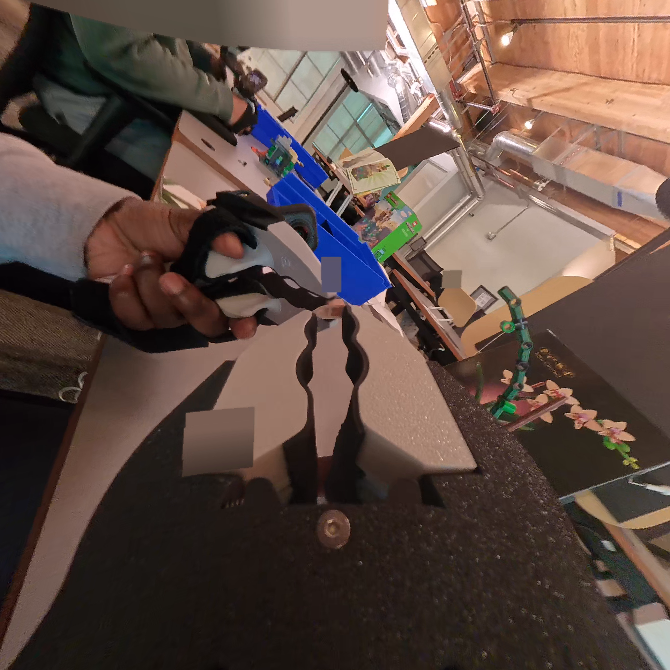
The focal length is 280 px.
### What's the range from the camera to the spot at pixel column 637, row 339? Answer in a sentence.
The spot at pixel column 637, row 339 appears at a camera distance of 40.2 cm.

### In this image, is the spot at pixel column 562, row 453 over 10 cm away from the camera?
yes

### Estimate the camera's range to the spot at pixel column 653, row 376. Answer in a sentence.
The spot at pixel column 653, row 376 lies at roughly 37.3 cm from the camera.

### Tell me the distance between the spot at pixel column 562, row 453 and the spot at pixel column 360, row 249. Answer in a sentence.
The spot at pixel column 360, row 249 lies at a distance from the spot at pixel column 562, row 453 of about 64.7 cm.

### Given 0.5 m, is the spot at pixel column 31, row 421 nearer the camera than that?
yes

